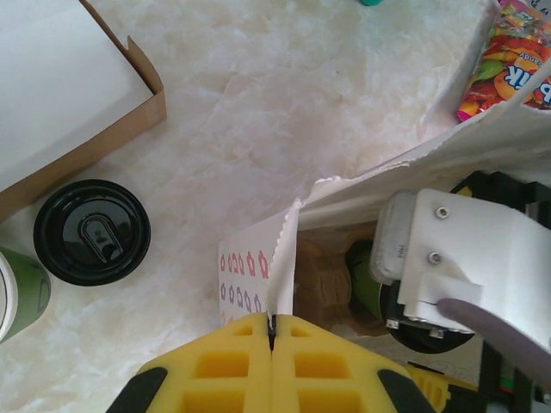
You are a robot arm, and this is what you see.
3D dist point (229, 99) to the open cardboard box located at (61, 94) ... 16 centimeters
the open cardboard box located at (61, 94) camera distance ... 31 centimeters
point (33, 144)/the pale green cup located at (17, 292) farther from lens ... point (33, 144)
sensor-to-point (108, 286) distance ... 31 centimeters
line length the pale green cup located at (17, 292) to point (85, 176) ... 14 centimeters
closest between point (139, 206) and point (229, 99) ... point (139, 206)
